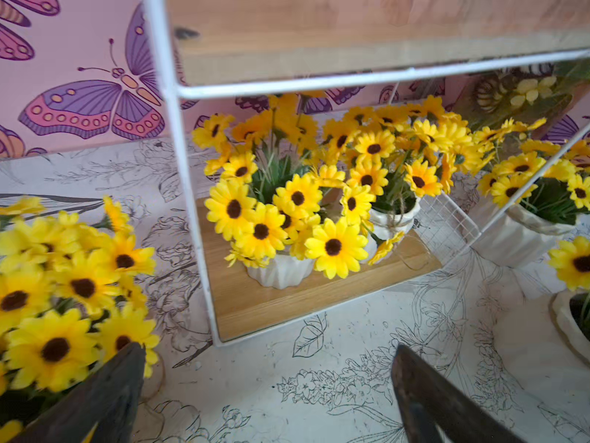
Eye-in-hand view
If the robot picked up the foliage pot at x=285, y=271, would it need to carry it left or right to reach the white sunflower pot at x=556, y=365? Answer: right
On the screen, which way vertically is the white sunflower pot at x=556, y=365 from the foliage pot at x=285, y=271? Up or down? Answer: down
